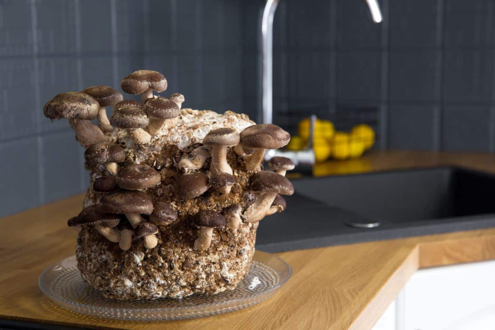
To fit around the mushroom stem at x=86, y=132, the fingers should spread 0.024 metres.
Between the small mushroom at x=76, y=115 and the clear glass plate at x=163, y=309, the one that would be longer end to end is the clear glass plate.
The physical length of the cluster of mushrooms at x=134, y=178 comes to roughly 0.256 metres.
Between the cluster of mushrooms at x=134, y=178 and the clear glass plate at x=163, y=309, the distance is 0.146 metres.
The actual length of the mushroom stem at x=86, y=132 is close to 0.041 metres.
